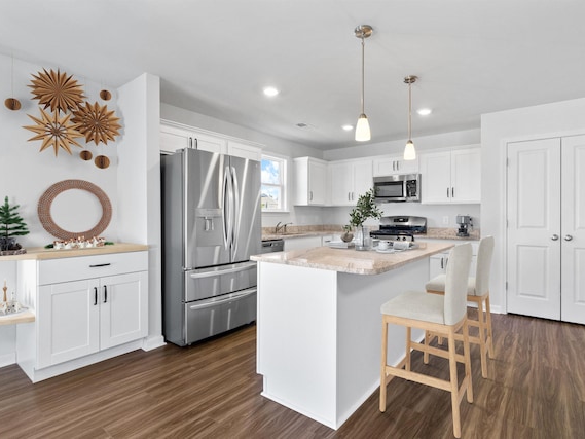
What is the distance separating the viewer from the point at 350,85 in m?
3.27

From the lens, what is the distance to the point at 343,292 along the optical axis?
1.96 meters

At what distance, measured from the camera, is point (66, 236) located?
122 inches

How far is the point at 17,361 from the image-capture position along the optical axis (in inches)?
112

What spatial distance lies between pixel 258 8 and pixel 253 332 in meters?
2.93

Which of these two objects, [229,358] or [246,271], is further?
[246,271]

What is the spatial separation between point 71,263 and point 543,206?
4.83 meters

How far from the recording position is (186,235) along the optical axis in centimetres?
312

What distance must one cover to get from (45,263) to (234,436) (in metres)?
1.88

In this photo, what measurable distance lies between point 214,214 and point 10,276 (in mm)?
1721

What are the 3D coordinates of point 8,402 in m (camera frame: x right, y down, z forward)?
(-1.88, 1.21, 2.27)

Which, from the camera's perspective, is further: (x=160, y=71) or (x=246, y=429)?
(x=160, y=71)

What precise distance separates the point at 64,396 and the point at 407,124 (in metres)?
4.71

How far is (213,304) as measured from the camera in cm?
330

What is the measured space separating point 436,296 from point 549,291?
8.58ft

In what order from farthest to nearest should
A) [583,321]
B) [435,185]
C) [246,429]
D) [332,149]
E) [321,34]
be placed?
1. [332,149]
2. [435,185]
3. [583,321]
4. [321,34]
5. [246,429]

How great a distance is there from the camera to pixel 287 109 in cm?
404

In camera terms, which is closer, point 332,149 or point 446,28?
point 446,28

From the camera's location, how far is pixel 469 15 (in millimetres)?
2095

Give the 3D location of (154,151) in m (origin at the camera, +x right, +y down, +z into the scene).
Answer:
(-1.31, -0.65, 3.20)

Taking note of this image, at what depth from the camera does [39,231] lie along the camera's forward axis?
9.73 ft

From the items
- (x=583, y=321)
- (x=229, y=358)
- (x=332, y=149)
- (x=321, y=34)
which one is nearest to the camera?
(x=321, y=34)

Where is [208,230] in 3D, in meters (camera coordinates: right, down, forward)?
(-0.82, 0.11, 3.28)
